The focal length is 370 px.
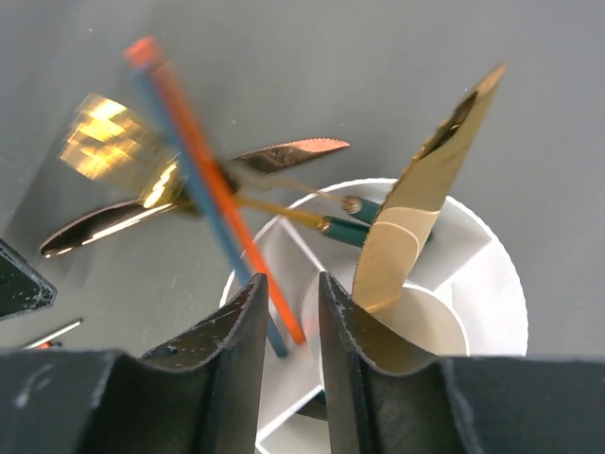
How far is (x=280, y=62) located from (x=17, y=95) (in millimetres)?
175

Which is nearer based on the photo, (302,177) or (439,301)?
(439,301)

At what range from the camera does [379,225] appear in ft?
0.423

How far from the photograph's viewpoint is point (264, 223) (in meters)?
0.259

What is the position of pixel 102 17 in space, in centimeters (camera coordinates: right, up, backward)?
(-13.3, 14.2, -24.4)

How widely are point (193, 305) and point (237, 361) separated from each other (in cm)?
19.6

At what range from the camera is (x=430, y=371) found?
0.119ft

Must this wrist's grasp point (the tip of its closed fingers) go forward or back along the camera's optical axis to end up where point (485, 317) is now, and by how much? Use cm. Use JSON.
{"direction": "forward", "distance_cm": 3.8}

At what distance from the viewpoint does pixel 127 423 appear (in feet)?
0.110

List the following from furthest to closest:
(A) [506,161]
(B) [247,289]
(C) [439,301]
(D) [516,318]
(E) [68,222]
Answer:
(A) [506,161] > (E) [68,222] > (D) [516,318] > (C) [439,301] > (B) [247,289]

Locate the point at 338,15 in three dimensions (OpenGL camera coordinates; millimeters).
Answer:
(26, 151, -258)

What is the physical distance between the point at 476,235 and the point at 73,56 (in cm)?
27.2

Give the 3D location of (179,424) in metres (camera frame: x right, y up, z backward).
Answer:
(-0.016, -0.025, -0.048)

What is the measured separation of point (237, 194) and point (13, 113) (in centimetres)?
15.5

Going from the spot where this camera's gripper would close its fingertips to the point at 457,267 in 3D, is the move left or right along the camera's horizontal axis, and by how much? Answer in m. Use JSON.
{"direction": "right", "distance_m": 0.076}

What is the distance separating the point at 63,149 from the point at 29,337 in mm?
128

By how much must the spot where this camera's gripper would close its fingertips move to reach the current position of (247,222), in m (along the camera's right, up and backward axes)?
(-0.035, 0.025, -0.110)

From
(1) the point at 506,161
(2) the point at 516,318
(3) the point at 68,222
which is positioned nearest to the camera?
(2) the point at 516,318

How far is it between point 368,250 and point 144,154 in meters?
0.183

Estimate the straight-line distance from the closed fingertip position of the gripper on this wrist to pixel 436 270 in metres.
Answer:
0.071

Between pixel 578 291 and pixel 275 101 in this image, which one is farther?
pixel 578 291

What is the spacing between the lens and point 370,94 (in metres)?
0.262

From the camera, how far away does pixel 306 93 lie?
25.8 centimetres

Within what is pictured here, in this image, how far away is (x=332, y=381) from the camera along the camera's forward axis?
0.311ft

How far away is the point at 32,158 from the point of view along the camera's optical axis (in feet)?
0.799

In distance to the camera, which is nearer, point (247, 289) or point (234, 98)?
point (247, 289)

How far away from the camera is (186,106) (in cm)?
25.1
